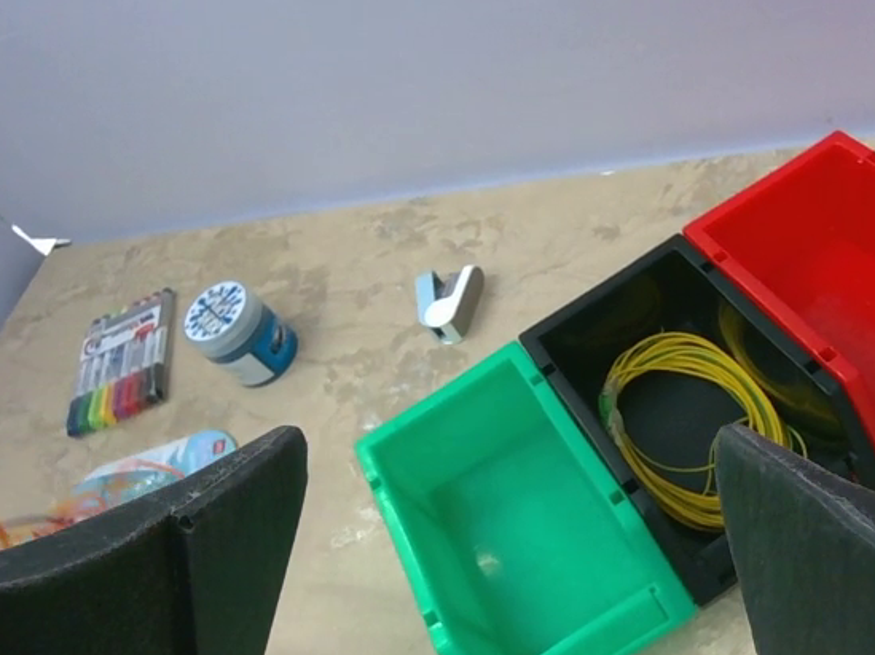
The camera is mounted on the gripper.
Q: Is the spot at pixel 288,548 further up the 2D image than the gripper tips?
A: No.
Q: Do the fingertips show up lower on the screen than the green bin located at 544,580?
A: No.
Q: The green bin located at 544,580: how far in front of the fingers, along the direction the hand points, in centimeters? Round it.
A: ~8cm.
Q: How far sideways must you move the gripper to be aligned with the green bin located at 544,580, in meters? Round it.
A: 0.02m right.
